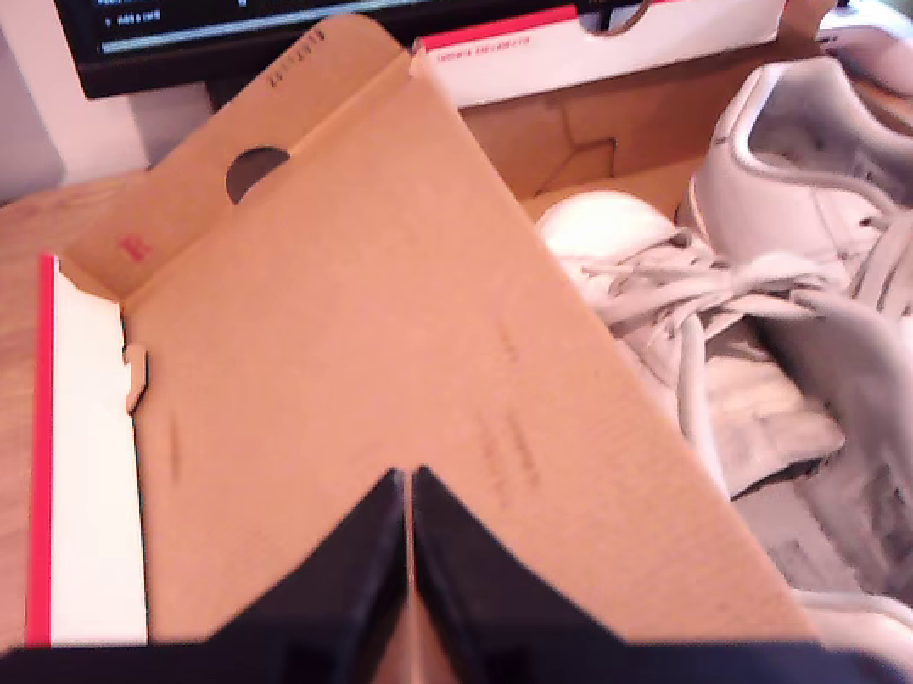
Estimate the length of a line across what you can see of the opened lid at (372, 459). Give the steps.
Real size ≈ 18.9 cm
Endpoints: (150, 612), (589, 311)
Apparent size = sqrt((589 - 150)^2 + (612 - 311)^2) = 532 px
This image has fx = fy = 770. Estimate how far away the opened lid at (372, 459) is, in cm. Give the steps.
Distance = focal length * real size / apparent size = 770 * 18.9 / 532 = 27.4 cm
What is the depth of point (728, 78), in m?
0.43
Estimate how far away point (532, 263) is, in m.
0.26
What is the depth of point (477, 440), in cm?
23.4
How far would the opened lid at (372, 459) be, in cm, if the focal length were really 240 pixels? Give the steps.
Distance = focal length * real size / apparent size = 240 * 18.9 / 532 = 8.5 cm
